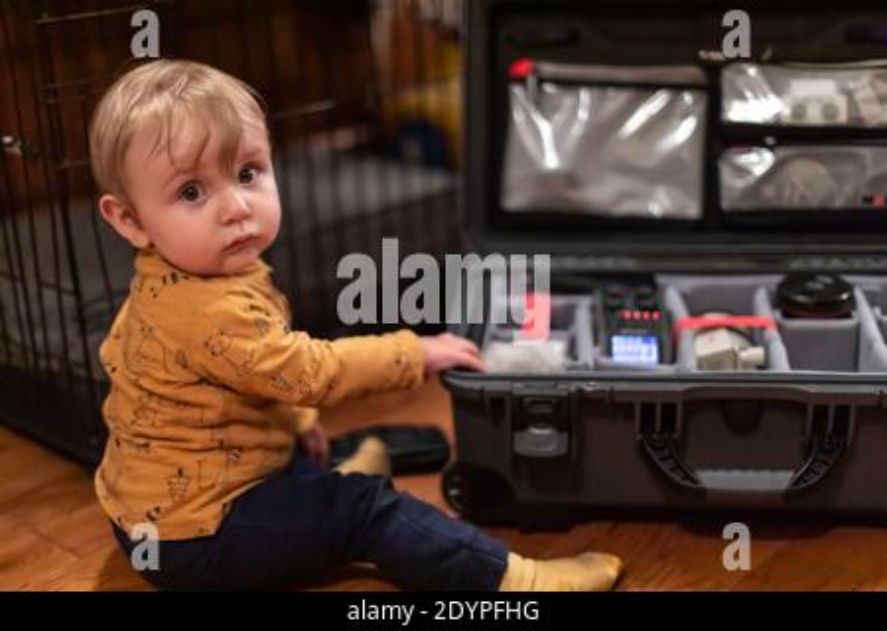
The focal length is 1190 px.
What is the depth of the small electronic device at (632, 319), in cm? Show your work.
Edge pixels: (632, 285), (632, 365)
Real size ~ 8.8 cm
Size in pixels = 365 - 285 = 80 px
Depth = focal length * real size / size in pixels = 1190 * 8.8 / 80 = 130.9 cm
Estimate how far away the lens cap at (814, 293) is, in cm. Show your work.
Edge pixels: (774, 296), (854, 296)
Real size ~ 8.7 cm
Size in pixels = 854 - 774 = 80 px
Depth = focal length * real size / size in pixels = 1190 * 8.7 / 80 = 129.4 cm
